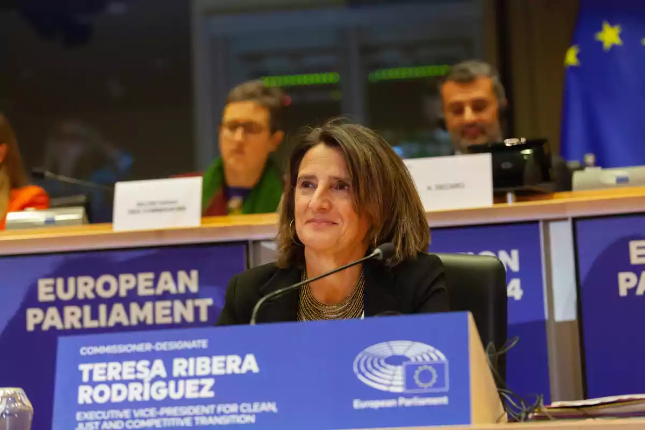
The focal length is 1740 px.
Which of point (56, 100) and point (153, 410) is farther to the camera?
point (56, 100)

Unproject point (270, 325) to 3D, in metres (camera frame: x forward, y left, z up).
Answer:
(2.70, 0.08, -0.17)

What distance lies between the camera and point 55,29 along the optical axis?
39.1ft

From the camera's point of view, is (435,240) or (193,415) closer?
(193,415)

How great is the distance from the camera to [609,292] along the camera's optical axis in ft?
18.1

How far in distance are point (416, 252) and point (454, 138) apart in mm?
3361

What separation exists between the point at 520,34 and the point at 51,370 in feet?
18.7

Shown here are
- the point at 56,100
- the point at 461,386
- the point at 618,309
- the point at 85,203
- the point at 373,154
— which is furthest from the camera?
the point at 56,100

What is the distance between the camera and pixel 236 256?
19.5 ft

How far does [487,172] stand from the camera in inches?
231

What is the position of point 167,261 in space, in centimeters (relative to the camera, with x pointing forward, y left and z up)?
(601, 54, -16)

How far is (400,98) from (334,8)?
74 centimetres

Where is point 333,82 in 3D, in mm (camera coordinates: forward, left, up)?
(11637, -74, 887)

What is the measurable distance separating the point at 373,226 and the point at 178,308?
1762 millimetres

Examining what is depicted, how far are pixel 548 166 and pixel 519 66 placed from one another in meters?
4.90

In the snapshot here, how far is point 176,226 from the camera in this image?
19.9 ft

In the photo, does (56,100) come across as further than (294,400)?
Yes

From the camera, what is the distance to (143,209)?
618 cm

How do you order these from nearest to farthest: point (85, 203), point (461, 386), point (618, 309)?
1. point (461, 386)
2. point (618, 309)
3. point (85, 203)

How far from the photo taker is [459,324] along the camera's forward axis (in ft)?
8.53

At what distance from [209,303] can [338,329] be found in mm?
3309

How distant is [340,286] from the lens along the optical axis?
4185 millimetres

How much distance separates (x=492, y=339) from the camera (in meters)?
4.28
